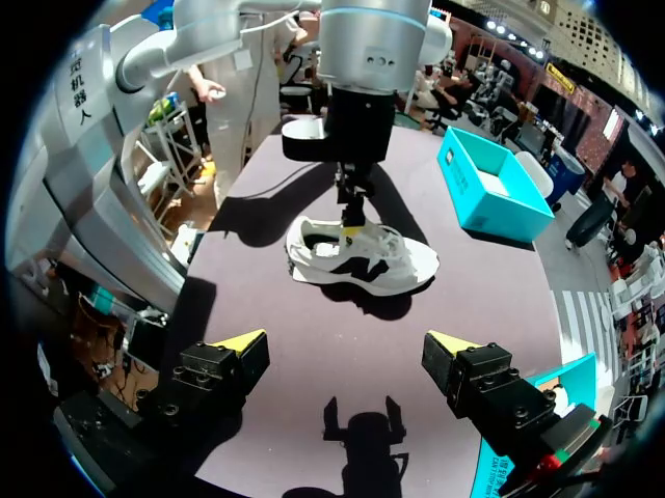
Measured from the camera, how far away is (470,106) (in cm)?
344.6

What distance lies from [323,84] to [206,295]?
104.94 inches

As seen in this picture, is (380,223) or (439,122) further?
(439,122)

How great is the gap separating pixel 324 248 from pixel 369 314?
5.72 inches

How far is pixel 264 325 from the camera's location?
35.8 cm

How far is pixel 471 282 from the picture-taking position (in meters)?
0.445

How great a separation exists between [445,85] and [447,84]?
36 millimetres

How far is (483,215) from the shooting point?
47.7 centimetres

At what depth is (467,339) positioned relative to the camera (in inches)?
14.62

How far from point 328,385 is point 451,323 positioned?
26.3 centimetres

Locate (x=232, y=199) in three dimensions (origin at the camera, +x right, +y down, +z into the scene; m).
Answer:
(-0.307, -0.148, 0.515)

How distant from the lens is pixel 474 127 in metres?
3.119

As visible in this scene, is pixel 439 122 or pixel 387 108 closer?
pixel 387 108

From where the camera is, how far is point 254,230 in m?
0.466

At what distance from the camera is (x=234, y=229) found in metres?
0.463

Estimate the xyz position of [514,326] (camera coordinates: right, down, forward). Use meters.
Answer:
(0.400, 0.170, 0.389)

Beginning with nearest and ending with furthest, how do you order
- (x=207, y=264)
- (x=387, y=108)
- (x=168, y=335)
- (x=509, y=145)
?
(x=387, y=108) → (x=168, y=335) → (x=207, y=264) → (x=509, y=145)

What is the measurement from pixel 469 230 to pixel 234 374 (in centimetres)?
61.0

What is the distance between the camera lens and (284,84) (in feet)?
8.023

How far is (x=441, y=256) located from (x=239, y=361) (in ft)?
1.575

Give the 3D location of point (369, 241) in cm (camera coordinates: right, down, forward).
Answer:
(3.6, -2.3, 35.3)

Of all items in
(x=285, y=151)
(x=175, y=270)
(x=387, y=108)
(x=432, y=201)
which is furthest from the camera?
(x=175, y=270)

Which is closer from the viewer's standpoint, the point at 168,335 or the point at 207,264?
the point at 168,335
